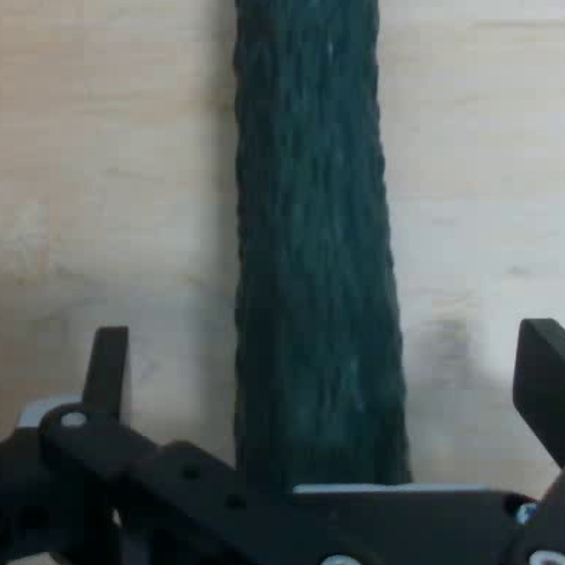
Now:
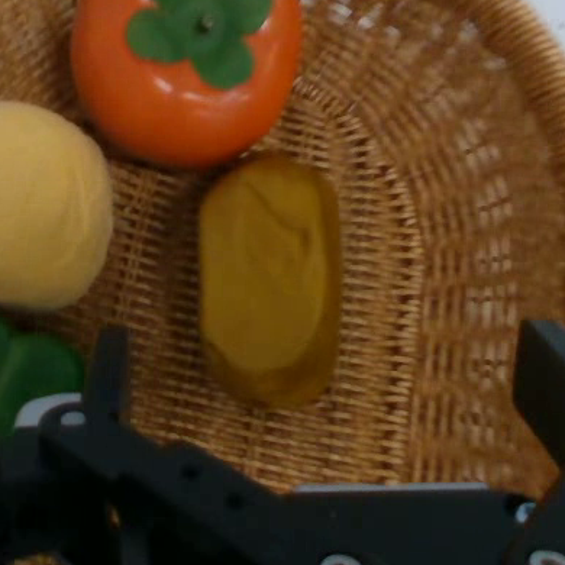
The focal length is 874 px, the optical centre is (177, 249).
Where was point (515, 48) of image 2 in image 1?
out of view
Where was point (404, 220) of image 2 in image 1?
out of view
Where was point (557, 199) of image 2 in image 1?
out of view
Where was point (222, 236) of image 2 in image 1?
out of view
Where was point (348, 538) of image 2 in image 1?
on the gripper
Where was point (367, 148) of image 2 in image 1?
out of view
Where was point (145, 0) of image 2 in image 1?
out of view
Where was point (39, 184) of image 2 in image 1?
out of view
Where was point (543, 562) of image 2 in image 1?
on the gripper
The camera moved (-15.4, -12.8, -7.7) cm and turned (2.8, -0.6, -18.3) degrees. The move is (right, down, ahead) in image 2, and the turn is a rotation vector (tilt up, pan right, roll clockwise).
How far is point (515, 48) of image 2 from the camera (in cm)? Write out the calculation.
Same point in image 1: out of view, so can't triangulate
Estimated depth ≈ 30.4 cm
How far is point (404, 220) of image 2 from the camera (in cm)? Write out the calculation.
Same point in image 1: out of view, so can't triangulate
Estimated depth ≈ 34.9 cm
